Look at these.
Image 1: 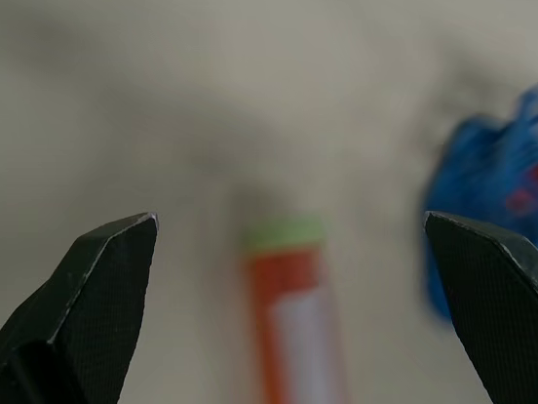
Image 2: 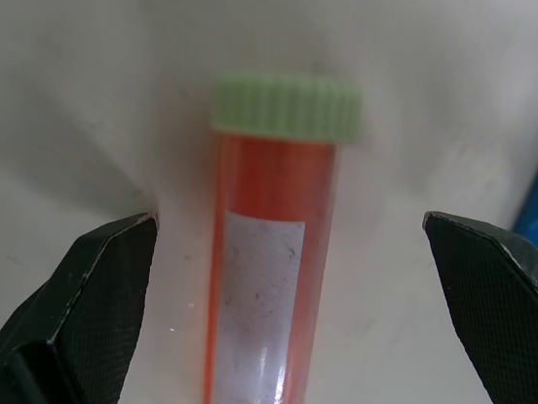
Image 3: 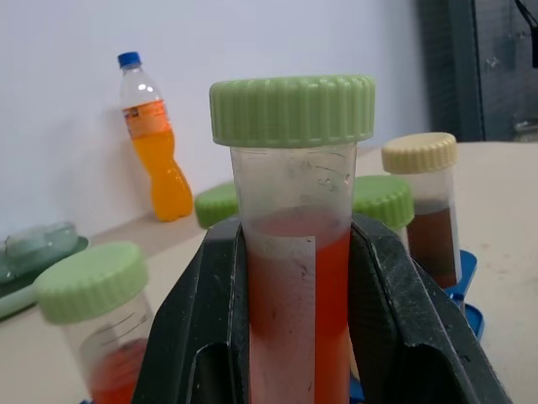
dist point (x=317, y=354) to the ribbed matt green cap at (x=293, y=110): 5.2 centimeters
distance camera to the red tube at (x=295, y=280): 7.8 centimeters
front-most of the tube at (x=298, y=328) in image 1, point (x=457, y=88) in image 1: the tube at (x=298, y=328) in image 1
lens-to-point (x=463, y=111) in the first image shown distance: 25.0 centimeters
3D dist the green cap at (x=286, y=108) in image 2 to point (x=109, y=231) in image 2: 4.4 centimeters
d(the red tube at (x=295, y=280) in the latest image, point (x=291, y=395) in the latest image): 2.9 centimeters
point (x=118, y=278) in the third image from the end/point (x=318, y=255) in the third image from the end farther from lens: point (x=318, y=255) in the third image from the end
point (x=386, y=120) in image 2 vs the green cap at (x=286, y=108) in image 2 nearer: the green cap at (x=286, y=108) in image 2
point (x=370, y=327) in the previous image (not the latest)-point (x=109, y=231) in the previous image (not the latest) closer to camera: point (x=109, y=231) in the previous image (not the latest)
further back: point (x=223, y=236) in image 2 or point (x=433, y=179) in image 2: point (x=433, y=179) in image 2
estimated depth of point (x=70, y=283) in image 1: 6.2 centimeters
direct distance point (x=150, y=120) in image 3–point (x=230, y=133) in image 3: 49.7 centimeters
